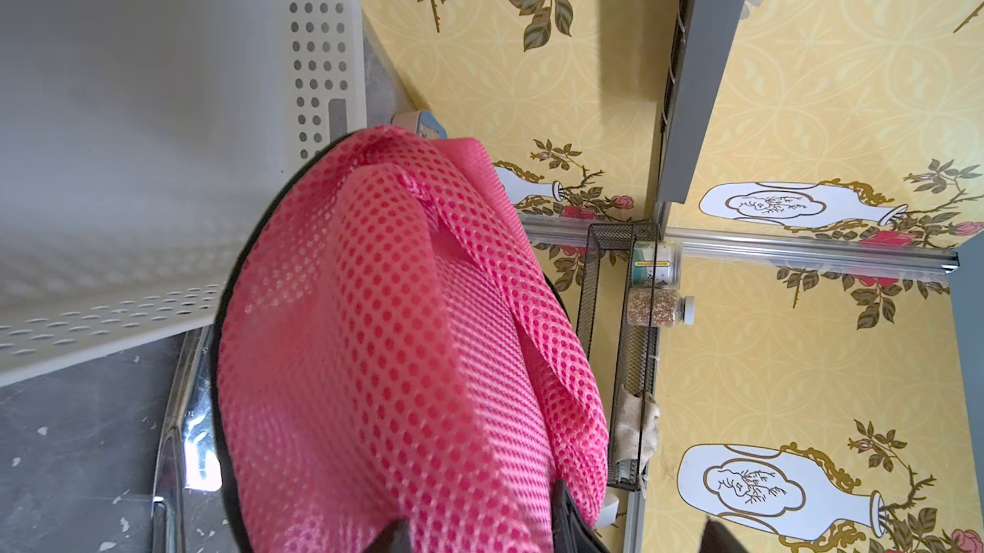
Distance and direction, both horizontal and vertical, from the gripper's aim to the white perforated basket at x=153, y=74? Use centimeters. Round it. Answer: left by 28 cm and up by 9 cm
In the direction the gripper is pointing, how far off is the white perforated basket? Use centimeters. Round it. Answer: around 27 cm
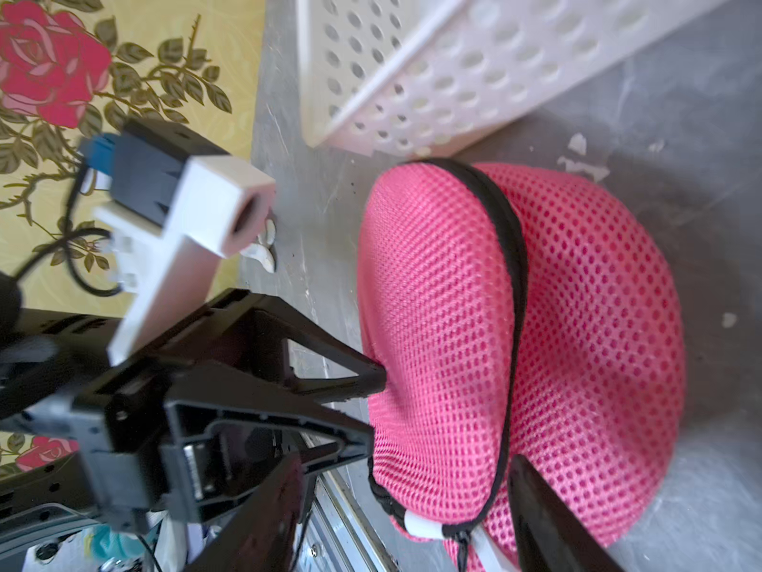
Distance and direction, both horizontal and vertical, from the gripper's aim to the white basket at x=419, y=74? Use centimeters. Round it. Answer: right by 1 cm and up by 10 cm
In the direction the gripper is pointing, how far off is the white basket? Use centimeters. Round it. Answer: around 7 cm
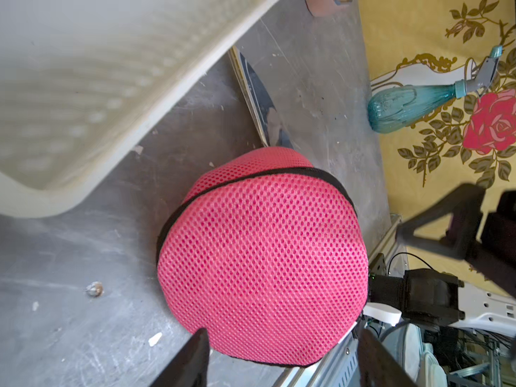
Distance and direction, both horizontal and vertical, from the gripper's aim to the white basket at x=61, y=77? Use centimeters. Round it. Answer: left by 14 cm and up by 9 cm
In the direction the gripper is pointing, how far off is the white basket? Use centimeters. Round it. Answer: around 11 cm
